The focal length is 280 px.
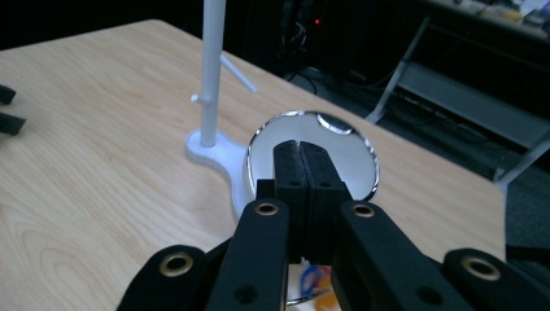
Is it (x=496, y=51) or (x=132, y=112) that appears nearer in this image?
(x=132, y=112)

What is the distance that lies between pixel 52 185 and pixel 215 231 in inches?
7.41

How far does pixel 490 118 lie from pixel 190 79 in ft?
4.860

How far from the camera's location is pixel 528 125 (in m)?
1.292

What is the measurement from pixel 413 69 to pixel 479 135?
0.686 meters

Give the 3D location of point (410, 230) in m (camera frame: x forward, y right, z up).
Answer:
(0.348, 0.169, -0.093)

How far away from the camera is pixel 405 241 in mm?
61

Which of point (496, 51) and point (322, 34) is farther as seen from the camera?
point (322, 34)

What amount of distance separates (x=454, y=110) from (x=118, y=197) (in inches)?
63.13

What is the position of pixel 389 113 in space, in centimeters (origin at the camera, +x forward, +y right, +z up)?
(176.7, 72.4, 26.3)

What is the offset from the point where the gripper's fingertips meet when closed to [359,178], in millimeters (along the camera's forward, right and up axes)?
(182, 80, -17)

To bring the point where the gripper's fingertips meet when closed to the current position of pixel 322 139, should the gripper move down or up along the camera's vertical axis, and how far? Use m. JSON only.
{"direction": "up", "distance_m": 0.024}

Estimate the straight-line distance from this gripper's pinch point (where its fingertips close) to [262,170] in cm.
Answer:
18.9

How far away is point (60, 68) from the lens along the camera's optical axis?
471 mm

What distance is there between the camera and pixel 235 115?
45.7cm

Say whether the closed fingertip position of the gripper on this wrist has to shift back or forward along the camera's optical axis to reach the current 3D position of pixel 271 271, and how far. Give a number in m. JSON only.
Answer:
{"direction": "back", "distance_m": 0.060}

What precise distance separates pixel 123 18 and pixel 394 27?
150.0 centimetres

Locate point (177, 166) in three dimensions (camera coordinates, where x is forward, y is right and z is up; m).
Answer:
(0.358, -0.124, -0.014)

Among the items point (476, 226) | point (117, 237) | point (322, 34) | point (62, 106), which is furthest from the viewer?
point (322, 34)

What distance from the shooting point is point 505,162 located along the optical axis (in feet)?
5.255

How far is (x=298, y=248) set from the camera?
0.275ft

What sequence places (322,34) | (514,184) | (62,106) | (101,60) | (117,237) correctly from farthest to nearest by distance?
(322,34) > (514,184) > (101,60) > (62,106) > (117,237)

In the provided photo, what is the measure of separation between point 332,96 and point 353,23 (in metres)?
0.441

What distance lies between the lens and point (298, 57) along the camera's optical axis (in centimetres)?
186.0

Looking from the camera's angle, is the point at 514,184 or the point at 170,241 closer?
the point at 170,241

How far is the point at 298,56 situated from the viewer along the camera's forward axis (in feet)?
6.113

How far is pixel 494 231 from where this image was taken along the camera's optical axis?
1.221ft
